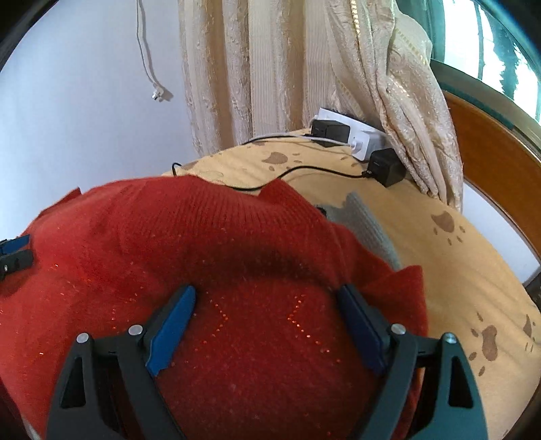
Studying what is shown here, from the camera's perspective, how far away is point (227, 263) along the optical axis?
4.26 inches

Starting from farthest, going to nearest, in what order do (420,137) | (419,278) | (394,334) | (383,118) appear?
(383,118) > (420,137) > (419,278) > (394,334)

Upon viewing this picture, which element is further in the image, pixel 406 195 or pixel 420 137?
pixel 406 195

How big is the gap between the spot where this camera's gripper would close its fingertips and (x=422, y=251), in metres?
0.175

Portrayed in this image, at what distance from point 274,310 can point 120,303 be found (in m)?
0.086

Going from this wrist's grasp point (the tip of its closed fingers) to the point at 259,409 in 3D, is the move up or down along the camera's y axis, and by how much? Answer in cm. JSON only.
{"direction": "down", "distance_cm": 3.2}

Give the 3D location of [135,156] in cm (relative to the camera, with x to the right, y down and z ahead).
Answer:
(-58.3, -33.6, 74.7)

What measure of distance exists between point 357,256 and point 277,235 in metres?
0.056

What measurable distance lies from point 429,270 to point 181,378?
0.223 m

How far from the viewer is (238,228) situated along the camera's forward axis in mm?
113

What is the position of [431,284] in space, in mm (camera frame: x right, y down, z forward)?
(161, 51, 149)

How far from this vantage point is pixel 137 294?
0.319ft

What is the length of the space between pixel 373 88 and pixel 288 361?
289 millimetres

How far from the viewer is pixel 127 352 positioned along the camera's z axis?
5.2 centimetres

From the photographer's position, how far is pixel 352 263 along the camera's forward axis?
0.121 metres

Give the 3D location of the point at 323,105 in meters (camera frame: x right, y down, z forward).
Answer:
(0.128, -0.283, 0.390)

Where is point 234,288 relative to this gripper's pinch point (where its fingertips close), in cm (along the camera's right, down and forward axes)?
(-1.8, -0.7, -2.4)

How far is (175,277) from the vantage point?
10.7cm

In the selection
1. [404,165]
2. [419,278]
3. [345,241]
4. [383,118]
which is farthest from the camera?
[404,165]

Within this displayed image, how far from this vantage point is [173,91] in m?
0.648

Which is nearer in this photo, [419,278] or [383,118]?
[419,278]

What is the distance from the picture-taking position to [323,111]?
0.374 meters

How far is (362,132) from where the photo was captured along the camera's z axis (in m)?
0.285

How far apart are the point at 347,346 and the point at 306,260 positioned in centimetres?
4.9

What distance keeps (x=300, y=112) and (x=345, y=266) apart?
1.450ft

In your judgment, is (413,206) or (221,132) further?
(221,132)

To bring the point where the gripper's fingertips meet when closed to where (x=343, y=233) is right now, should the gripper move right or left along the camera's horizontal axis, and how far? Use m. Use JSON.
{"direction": "right", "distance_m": 0.048}
